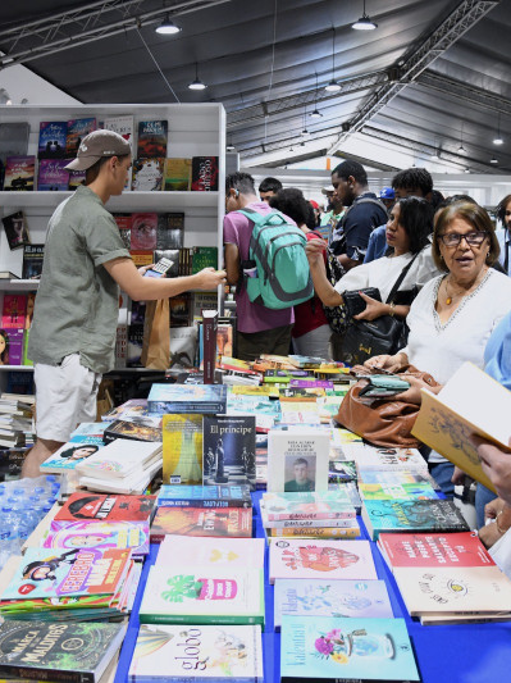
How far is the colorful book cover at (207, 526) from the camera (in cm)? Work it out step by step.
Edge pixels: (150, 524), (252, 524)
Actual span ≈ 23.4 cm
Apparent span = 252 − 150 = 102 px
Focal length ≈ 620 px
Depth = focal length × actual span ÷ apparent span = 620 × 23.4 ÷ 102 = 142.2 cm
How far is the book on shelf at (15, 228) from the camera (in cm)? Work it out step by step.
Edge pixels: (12, 213), (22, 247)
Actual span ≈ 23.7 cm
Apparent span = √((22 − 12)² + (247 − 213)²) = 35 px
Depth = focal length × actual span ÷ apparent span = 620 × 23.7 ÷ 35 = 419.8 cm
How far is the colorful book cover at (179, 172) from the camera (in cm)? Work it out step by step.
Edge pixels: (177, 157), (177, 190)
Actual span ≈ 20.8 cm
Apparent span = 190 − 157 = 33 px
Depth = focal length × actual span ÷ apparent span = 620 × 20.8 ÷ 33 = 390.8 cm
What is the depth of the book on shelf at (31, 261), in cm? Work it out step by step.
Edge pixels: (34, 244), (31, 279)
Actual span ≈ 23.5 cm
Apparent span = √((34 − 31)² + (279 − 244)²) = 35 px
Depth = focal length × actual span ÷ apparent span = 620 × 23.5 ÷ 35 = 416.3 cm
